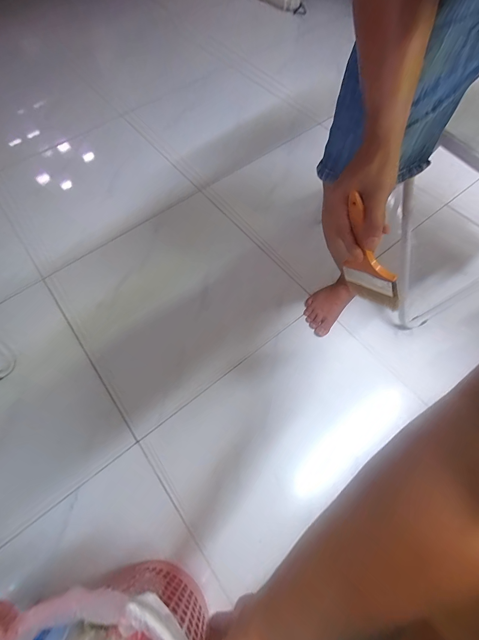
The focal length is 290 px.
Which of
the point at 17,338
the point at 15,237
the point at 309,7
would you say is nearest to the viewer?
the point at 17,338

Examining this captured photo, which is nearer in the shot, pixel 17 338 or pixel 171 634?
pixel 171 634

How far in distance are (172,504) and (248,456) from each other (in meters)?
0.19

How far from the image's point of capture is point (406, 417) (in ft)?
2.38

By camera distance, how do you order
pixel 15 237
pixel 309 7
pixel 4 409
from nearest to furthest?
pixel 4 409 < pixel 15 237 < pixel 309 7

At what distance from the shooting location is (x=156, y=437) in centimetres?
68.7

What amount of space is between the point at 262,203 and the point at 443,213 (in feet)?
1.85

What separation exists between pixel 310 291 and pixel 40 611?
78.0cm

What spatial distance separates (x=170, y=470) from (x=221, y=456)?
11.7 centimetres

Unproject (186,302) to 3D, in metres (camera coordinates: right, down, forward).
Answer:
(-0.153, -0.052, 0.845)

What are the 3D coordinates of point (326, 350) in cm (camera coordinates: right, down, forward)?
(23.3, 8.1, 78.5)

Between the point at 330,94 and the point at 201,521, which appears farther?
the point at 330,94

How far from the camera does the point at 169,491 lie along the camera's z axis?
634 mm

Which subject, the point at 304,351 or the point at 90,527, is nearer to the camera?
the point at 90,527

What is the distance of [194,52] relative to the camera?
1.70m

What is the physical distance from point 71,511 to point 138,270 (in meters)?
0.63

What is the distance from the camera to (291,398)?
74.9 cm

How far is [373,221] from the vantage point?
35.6cm

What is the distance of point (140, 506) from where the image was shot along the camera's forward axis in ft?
2.04

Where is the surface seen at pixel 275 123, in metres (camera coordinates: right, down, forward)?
(0.180, -0.978, 1.458)

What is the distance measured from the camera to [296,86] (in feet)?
4.83

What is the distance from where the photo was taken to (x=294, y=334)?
2.645 ft

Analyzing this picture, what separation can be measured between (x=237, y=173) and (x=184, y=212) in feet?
0.84
